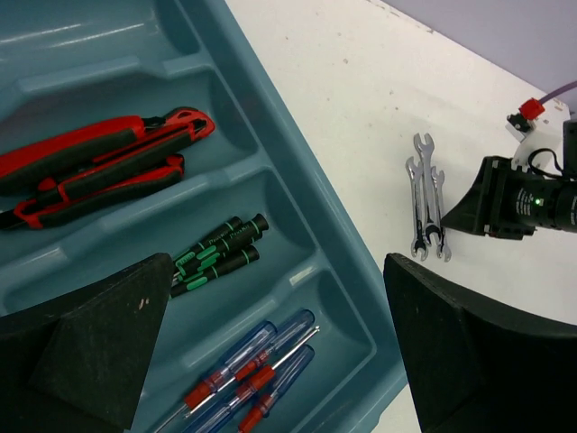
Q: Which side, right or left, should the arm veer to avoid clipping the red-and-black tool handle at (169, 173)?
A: Right.
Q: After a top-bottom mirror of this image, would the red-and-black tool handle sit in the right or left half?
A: Left.
